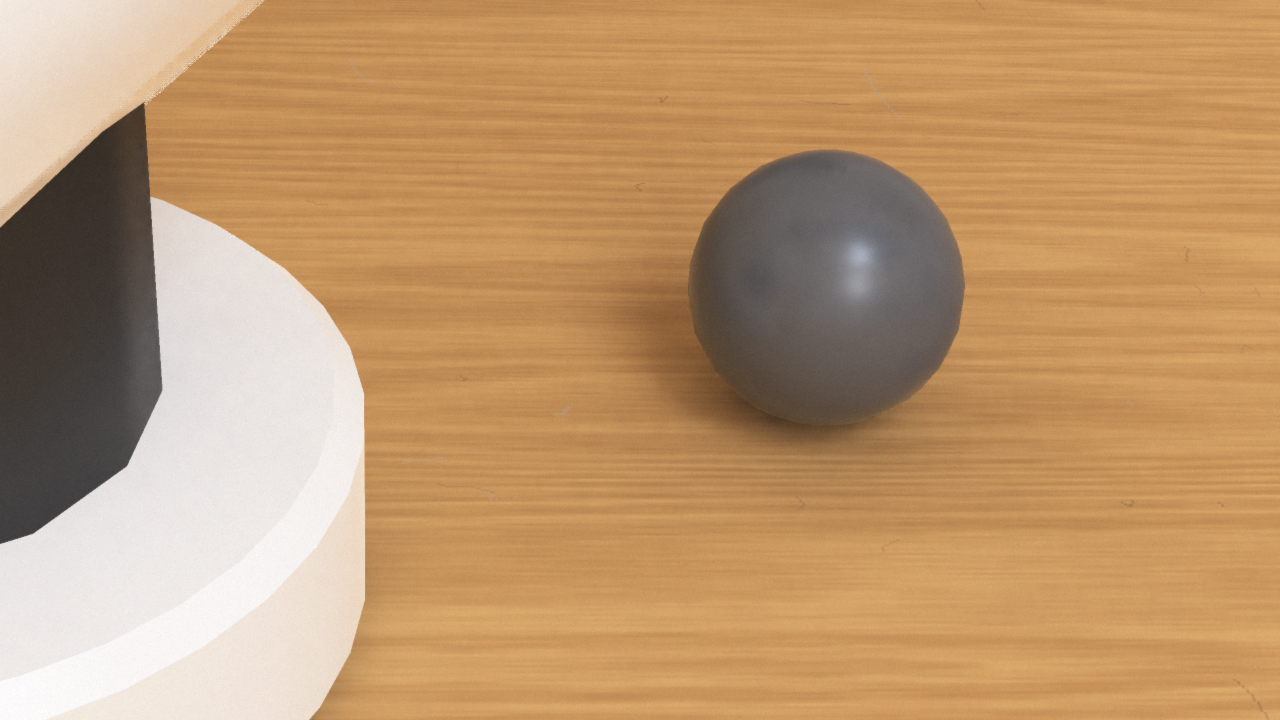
the ball seen at (826, 287) z distance from camera ... 36.6 centimetres.
the ball seen at (826, 287) width ... 4.2 centimetres.
